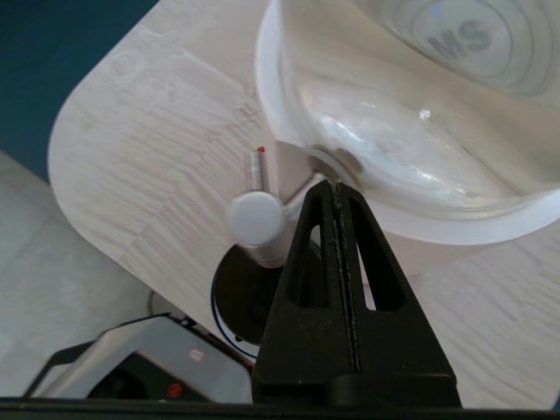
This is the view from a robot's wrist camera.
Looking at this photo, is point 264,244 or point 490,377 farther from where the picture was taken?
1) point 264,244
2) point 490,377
2)
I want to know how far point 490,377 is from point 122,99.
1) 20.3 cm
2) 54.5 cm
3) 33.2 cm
2)
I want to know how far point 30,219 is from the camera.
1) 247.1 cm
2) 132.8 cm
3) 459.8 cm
2)
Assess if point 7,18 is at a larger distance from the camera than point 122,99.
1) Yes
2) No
1)
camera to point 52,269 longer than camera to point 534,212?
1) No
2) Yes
2)
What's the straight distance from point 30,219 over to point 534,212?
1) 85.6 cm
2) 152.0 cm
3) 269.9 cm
2)
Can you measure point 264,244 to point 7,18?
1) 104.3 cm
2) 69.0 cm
1)
